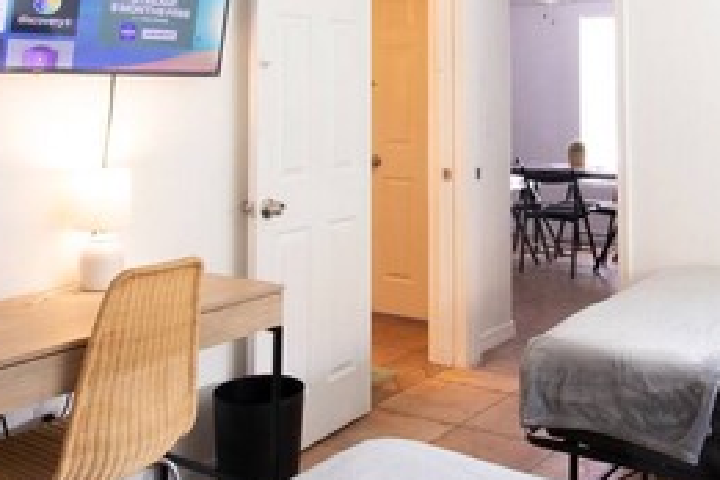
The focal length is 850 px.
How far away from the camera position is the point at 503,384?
4.15 m

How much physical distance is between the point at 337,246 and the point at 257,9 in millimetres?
1070

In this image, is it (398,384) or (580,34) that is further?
(580,34)

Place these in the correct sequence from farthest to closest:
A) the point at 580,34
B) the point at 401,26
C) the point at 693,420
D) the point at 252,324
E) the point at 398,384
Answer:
the point at 580,34, the point at 401,26, the point at 398,384, the point at 252,324, the point at 693,420

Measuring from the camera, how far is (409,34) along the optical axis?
5323 millimetres

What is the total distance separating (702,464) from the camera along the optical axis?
2357mm

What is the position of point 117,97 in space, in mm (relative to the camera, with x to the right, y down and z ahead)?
(-789, -481, 2898)

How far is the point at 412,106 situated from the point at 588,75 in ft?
11.1

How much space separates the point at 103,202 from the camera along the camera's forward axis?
8.86 feet

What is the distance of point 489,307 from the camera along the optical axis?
4.65 m

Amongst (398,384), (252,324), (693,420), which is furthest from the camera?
(398,384)

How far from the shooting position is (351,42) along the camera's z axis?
3.66 meters

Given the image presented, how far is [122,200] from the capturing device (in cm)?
273

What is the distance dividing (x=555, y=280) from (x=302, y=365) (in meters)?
3.46

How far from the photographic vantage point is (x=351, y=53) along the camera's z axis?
3.67 meters

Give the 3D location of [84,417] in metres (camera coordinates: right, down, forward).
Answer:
(-0.67, 0.43, 2.28)

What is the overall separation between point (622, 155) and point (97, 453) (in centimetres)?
261

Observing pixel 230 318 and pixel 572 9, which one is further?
pixel 572 9

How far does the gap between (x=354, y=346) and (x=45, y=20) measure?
191cm

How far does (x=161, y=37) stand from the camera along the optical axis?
9.31 ft

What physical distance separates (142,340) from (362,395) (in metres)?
1.66

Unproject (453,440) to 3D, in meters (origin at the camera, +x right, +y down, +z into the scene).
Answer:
(0.39, 0.79, 3.52)

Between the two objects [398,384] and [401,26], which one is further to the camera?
[401,26]
